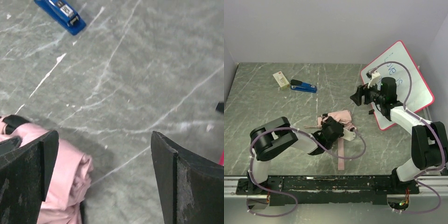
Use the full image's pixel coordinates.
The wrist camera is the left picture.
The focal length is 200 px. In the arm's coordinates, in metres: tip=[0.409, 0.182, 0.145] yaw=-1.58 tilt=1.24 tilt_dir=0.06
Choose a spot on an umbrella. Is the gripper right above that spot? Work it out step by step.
Umbrella: pixel (59, 186)
Where the gripper would land: (128, 159)
Offset right in the picture ≈ -0.072 m
Offset up in the picture ≈ -0.036 m
Picture right, in the arm's axes = (cos(yaw), sin(yaw)) = (cos(-1.58), sin(-1.58)) = (-0.009, -1.000)
Picture up, in the arm's axes = (-sin(yaw), cos(yaw)) = (1.000, -0.009)
Move = offset right * picture right + offset up * picture up = -0.072 * (-0.009, -1.000) + (-0.036) * (1.000, -0.009) = (-0.035, 0.072) m
Target = tip + move = (0.409, 0.182) + (-0.035, 0.072) = (0.374, 0.254) m
Distance to move = sqrt((-0.035)^2 + 0.072^2) = 0.080 m
Lined up (within 0.02 m)? 0.080 >= 0.02, so no
